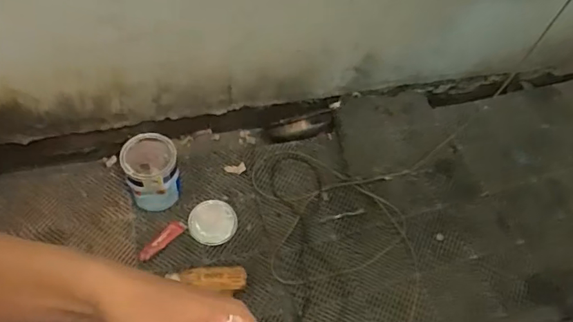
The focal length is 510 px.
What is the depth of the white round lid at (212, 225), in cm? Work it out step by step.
Opposite edges: (187, 222), (238, 222)
Actual size ~ 16.4 cm
Apparent size = 238 - 187 = 51 px
Distance from the camera = focal length * actual size / apparent size = 510 * 16.4 / 51 = 164.0 cm
